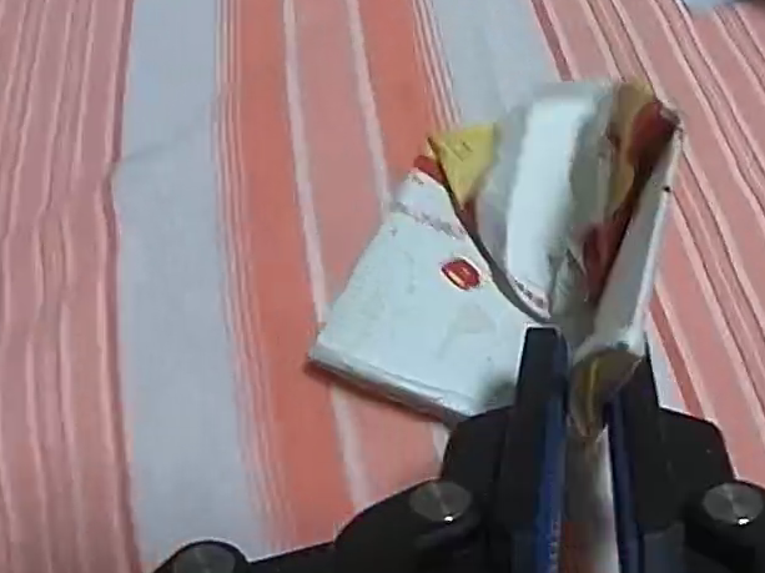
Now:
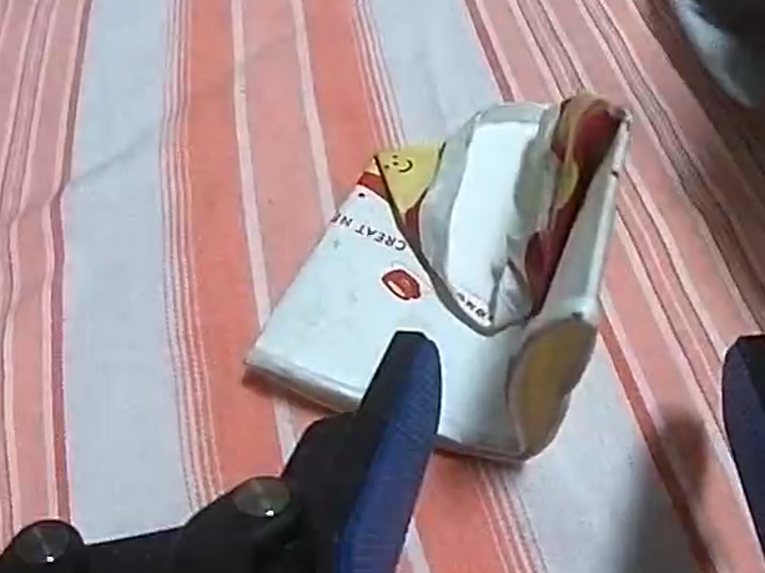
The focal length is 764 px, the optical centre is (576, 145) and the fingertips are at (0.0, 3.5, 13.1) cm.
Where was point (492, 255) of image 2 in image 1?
[549, 243]
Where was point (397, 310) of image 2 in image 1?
[458, 300]
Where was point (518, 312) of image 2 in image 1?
[576, 301]
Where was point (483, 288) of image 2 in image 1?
[541, 278]
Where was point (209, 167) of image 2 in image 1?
[263, 149]
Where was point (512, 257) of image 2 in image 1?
[569, 246]
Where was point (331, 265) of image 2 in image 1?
[390, 254]
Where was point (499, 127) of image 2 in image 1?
[555, 109]
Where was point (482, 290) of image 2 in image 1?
[540, 279]
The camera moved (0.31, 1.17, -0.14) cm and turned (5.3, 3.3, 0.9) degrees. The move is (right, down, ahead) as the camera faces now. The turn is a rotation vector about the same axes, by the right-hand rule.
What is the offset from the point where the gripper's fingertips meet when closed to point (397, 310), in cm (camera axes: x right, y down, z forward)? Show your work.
In image 1: (458, 300)
Lens distortion: small
With the camera's turn undone = (458, 300) rotated by (-5.3, -3.3, -0.9) degrees = (412, 380)
Shift in y = 380 - 310 = 70 px
Pixels from centre = 380 - 145 = 235 px
Depth = (focal length * move down - pixels from centre * move ahead) / shift = (764 * 1.17 - 235 * (-0.14)) / 70 = (893.88 - (-32.9)) / 70 = 926.78 / 70 = 13.2 cm
Right of the camera ≈ -3.2 cm
Down from the camera ≈ 3.0 cm
From the fingertips = (right, down, depth) - fingertips = (-3.2, 3.0, 13.2) - (0.0, 3.5, 13.1) = (-3.2, -0.5, 0.1) cm
Would the fingertips close on that exact spot? maybe
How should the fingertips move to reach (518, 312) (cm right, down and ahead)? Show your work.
In image 1: (576, 301)
Lens distortion: small
With the camera's turn undone = (576, 301) rotated by (-5.3, -3.3, -0.9) degrees = (534, 377)
Shift in y = 377 - 312 = 65 px
Pixels from centre = 377 - 145 = 232 px
Depth = (focal length * move down - pixels from centre * move ahead) / shift = (764 * 1.17 - 232 * (-0.14)) / 65 = (893.88 - (-32.48)) / 65 = 926.36 / 65 = 14.3 cm
Right of the camera = (x - centre x) * depth / focal length = (518 - 576) * 14.3 / 764 = -1.1 cm
Down from the camera = (y - centre y) * depth / focal length = (312 - 145) * 14.3 / 764 = 3.1 cm
From the fingertips = (right, down, depth) - fingertips = (-1.1, 3.1, 14.3) - (0.0, 3.5, 13.1) = (-1.1, -0.4, 1.2) cm
Would the fingertips close on that exact spot? maybe
